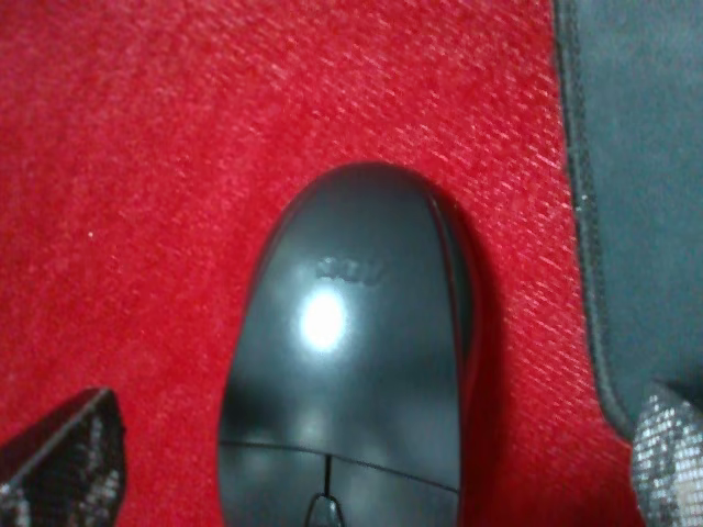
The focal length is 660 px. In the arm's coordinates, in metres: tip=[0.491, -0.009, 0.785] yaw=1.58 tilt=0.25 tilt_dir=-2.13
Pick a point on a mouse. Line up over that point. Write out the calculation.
Mouse: pixel (352, 351)
Spot straight below the gripper: (388, 397)
Offset right in the image ≈ -0.008 m
Offset up in the image ≈ 0.009 m
Image right, in the arm's axes = (cos(yaw), sin(yaw)) = (cos(1.58), sin(1.58)) = (-0.009, 1.000)
Image up, in the arm's axes = (-sin(yaw), cos(yaw)) = (-1.000, -0.009)
Move = offset right × image right + offset up × image up = -0.008 × (-0.009, 1.000) + 0.009 × (-1.000, -0.009) = (-0.009, -0.008) m
Goal = tip + move = (0.491, -0.009) + (-0.009, -0.008) = (0.482, -0.017) m
Distance to move = √((-0.009)² + (-0.008)²) = 0.012 m
Lined up before the move (within 0.02 m)? 0.012 < 0.02, so yes
